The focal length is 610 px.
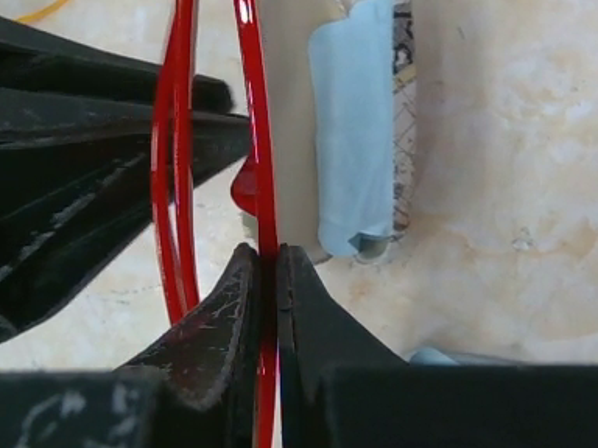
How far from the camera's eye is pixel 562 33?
31.1 centimetres

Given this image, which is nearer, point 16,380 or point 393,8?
point 16,380

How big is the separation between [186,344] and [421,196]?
0.26m

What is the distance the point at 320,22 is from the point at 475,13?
88 mm

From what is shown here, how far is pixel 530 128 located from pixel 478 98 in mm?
31

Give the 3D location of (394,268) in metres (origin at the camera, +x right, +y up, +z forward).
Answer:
(0.051, -0.023, 0.329)

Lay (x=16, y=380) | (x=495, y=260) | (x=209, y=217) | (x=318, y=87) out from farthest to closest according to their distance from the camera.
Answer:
(x=209, y=217) → (x=318, y=87) → (x=495, y=260) → (x=16, y=380)

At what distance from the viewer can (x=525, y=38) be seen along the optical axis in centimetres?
31.7

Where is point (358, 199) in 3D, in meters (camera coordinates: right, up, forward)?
(0.031, 0.013, 0.317)

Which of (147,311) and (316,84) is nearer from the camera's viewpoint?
(316,84)

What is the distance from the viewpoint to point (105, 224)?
159mm

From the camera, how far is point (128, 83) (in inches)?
5.96

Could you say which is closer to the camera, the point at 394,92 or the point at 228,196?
the point at 394,92

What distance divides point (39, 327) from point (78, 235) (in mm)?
286

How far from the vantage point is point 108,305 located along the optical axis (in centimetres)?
39.1

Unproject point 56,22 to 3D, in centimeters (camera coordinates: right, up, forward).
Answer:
(-18.0, 15.0, 43.8)

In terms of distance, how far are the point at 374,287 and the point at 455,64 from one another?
12.9cm

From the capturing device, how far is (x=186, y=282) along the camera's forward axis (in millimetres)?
148

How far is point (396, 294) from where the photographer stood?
32.7 centimetres

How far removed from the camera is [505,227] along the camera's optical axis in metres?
0.31

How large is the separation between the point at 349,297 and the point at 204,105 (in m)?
0.19

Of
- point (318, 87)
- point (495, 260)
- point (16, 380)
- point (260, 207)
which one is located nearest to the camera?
point (16, 380)

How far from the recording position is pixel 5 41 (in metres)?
0.13
